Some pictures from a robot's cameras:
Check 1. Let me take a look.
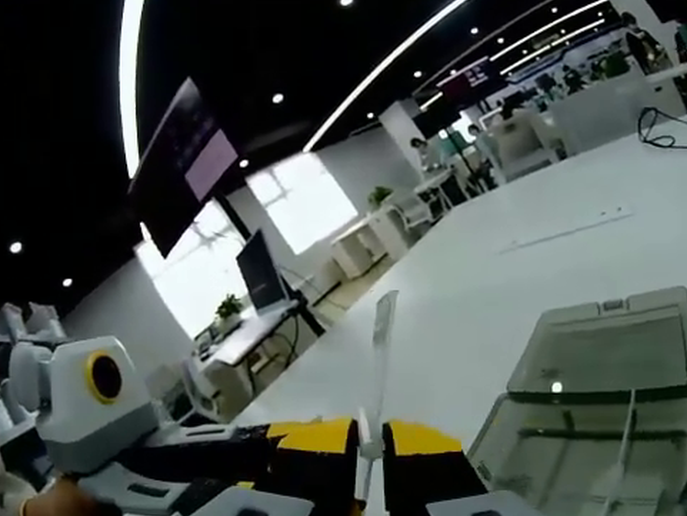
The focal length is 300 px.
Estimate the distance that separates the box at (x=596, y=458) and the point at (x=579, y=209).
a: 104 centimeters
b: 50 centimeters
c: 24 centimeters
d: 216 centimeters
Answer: b
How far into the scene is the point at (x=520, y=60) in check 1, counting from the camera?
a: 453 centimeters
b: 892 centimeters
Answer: a
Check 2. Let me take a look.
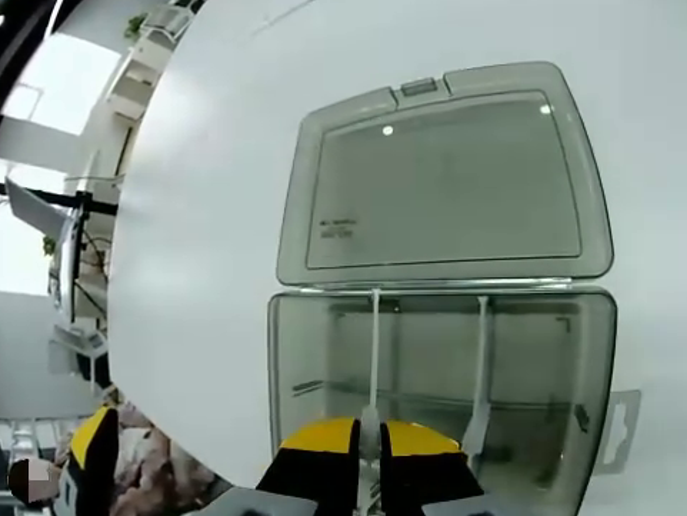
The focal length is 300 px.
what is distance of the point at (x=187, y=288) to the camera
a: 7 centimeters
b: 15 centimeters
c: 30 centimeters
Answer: c
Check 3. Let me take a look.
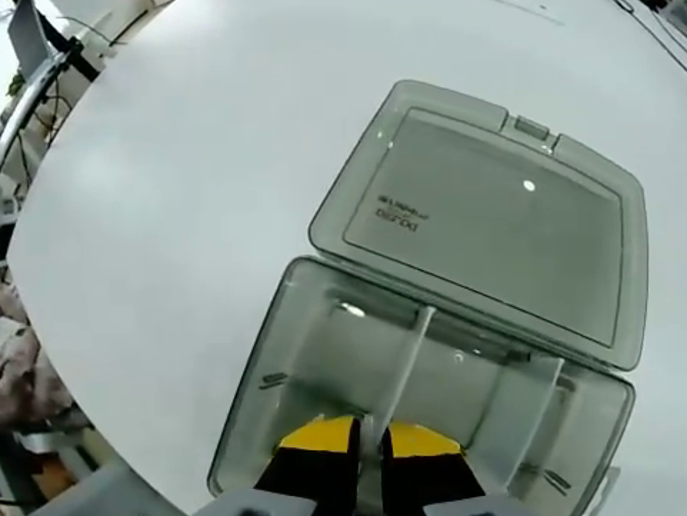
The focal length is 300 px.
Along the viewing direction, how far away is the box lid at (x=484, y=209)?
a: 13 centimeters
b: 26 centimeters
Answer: a
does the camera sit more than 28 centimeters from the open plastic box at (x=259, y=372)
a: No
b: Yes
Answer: a
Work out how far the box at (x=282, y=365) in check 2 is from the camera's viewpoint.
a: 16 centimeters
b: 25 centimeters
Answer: a
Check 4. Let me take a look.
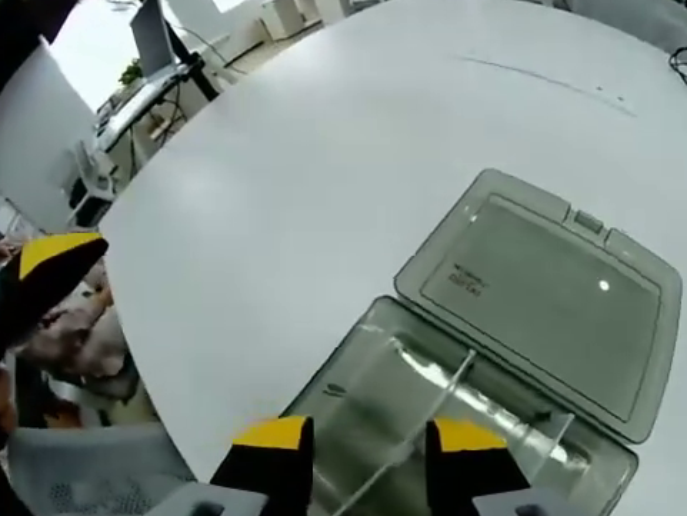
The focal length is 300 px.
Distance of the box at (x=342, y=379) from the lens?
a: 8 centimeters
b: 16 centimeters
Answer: b
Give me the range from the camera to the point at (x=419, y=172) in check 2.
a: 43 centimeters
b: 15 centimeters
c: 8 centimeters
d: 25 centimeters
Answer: b
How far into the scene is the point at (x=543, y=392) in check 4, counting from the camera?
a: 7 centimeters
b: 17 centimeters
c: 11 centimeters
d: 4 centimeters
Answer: c
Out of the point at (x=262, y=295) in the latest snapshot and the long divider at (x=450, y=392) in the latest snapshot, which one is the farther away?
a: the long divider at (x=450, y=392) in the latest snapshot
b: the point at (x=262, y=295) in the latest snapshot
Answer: b
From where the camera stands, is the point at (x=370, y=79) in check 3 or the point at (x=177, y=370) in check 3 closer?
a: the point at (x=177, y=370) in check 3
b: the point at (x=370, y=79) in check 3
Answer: a
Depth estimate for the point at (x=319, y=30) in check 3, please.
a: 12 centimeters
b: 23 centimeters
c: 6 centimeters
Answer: b
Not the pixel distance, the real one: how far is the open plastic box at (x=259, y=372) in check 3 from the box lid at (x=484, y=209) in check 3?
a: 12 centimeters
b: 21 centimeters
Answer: a
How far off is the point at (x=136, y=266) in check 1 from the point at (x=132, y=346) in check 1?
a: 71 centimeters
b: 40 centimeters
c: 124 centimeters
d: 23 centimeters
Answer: c
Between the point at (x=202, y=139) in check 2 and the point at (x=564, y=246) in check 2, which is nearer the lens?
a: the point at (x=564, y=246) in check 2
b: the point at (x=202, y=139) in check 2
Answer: a
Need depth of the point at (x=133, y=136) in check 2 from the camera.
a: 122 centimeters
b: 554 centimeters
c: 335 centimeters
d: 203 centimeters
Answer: c
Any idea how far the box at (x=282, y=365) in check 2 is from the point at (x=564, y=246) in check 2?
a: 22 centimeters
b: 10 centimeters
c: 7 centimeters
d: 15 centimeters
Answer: d
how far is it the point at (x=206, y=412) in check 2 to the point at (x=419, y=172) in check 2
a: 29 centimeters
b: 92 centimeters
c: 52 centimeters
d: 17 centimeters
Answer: a
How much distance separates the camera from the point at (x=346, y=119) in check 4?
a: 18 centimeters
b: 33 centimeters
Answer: b
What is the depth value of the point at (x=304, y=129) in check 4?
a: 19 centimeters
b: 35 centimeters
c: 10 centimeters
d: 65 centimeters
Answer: b
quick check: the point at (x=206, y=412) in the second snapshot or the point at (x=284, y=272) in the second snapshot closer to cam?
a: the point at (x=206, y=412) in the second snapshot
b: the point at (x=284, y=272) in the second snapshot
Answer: b
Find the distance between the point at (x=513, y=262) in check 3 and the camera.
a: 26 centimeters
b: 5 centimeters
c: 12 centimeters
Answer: c
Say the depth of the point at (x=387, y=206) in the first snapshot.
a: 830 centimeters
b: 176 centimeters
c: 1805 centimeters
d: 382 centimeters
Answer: d
